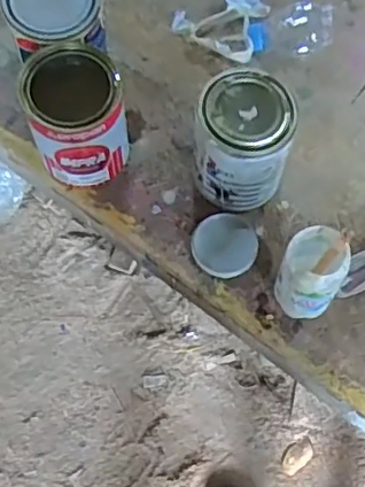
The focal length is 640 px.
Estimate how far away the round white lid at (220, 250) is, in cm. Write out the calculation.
Opposite edges: (190, 246), (258, 246)
Real size ≈ 8.2 cm
Size in pixels = 258 - 190 = 68 px
Distance = focal length · real size / size in pixels = 640 · 8.2 / 68 = 77.2 cm
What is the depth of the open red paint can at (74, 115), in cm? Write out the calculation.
Opposite edges: (74, 42), (74, 187)
Real size ≈ 16.4 cm
Size in pixels = 187 - 42 = 145 px
Distance = focal length · real size / size in pixels = 640 · 16.4 / 145 = 72.4 cm
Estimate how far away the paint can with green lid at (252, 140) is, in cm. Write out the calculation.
Opposite edges: (241, 67), (241, 213)
Real size ≈ 16.7 cm
Size in pixels = 213 - 67 = 146 px
Distance = focal length · real size / size in pixels = 640 · 16.7 / 146 = 73.2 cm
